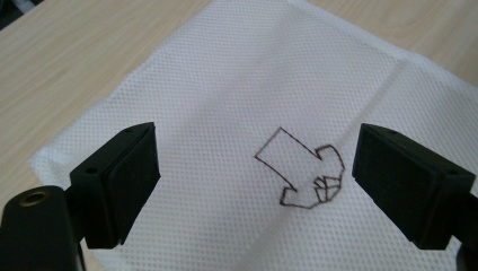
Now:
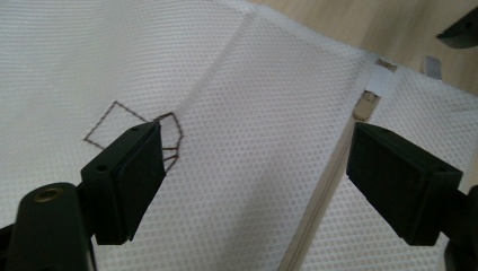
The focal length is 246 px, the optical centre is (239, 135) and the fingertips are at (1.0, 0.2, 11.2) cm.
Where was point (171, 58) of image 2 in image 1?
[330, 94]
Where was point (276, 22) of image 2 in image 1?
[430, 71]
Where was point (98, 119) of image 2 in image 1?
[265, 140]
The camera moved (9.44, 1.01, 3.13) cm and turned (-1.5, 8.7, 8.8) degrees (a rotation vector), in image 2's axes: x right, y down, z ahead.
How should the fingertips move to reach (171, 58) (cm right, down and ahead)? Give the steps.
In image 1: (330, 94)
Lens distortion: small
With the camera's turn undone = (330, 94) rotated by (1.5, -8.7, -8.8) degrees = (283, 79)
Shift in x = 283 - 171 = 112 px
Pixels from centre = 283 - 239 = 44 px
Depth = (focal length * move right - pixels from centre * move ahead) / shift = (246 * 9.44 - 44 * 3.13) / 112 = (2322.24 - 137.72) / 112 = 2184.52 / 112 = 19.5 cm
Right of the camera = (x - centre x) * depth / focal length = (171 - 239) * 19.5 / 246 = -5.4 cm
Down from the camera = (y - centre y) * depth / focal length = (58 - 135) * 19.5 / 246 = -6.1 cm
Offset = (right, down, depth) - fingertips = (-5.4, -6.1, 19.5) - (1.0, 0.2, 11.2) = (-6.4, -6.3, 8.3) cm
Is that point where the fingertips would close? no
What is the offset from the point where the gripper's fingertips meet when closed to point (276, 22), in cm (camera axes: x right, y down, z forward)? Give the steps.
In image 1: (430, 71)
Lens distortion: small
With the camera's turn undone = (430, 71) rotated by (1.5, -8.7, -8.8) degrees = (366, 47)
Shift in x = 366 - 276 = 90 px
Pixels from centre = 366 - 239 = 127 px
Depth = (focal length * move right - pixels from centre * move ahead) / shift = (246 * 9.44 - 127 * 3.13) / 90 = (2322.24 - 397.51) / 90 = 1924.73 / 90 = 21.4 cm
Right of the camera ~ 3.3 cm
Down from the camera ~ -9.9 cm
Offset = (right, down, depth) - fingertips = (3.3, -9.9, 21.4) - (1.0, 0.2, 11.2) = (2.3, -10.1, 10.2) cm
Is that point where the fingertips would close? no
